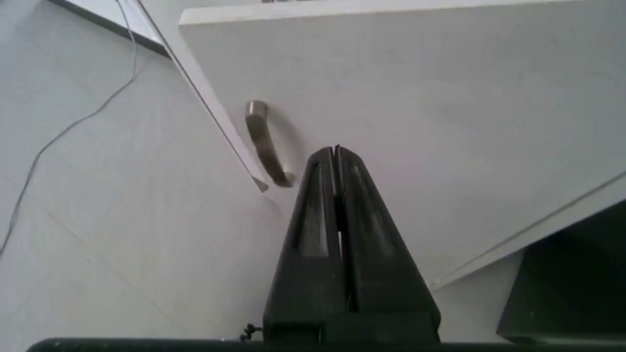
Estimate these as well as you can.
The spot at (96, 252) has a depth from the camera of 986 millimetres.
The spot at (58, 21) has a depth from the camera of 1492 millimetres.
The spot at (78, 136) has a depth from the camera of 1212 millimetres.
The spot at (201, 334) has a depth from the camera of 850 millimetres.
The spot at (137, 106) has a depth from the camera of 1230 millimetres.
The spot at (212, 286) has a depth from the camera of 889 millimetres.
